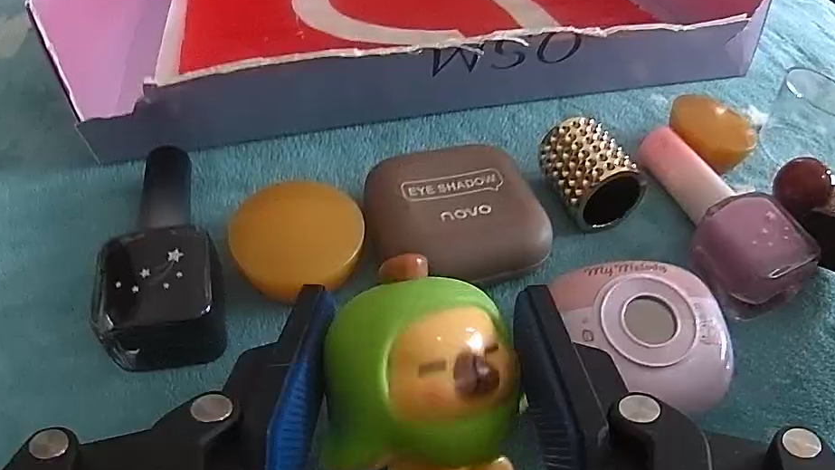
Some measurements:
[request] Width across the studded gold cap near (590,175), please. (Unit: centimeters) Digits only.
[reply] 2.5
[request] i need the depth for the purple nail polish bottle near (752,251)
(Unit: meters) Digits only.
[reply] 0.142
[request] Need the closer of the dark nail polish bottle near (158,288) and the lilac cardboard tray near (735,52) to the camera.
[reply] dark nail polish bottle
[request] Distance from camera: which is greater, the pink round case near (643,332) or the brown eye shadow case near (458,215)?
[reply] brown eye shadow case
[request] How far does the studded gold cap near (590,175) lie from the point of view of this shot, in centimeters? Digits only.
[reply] 16.1
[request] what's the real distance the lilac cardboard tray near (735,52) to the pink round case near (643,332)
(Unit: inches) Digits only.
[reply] 7.2
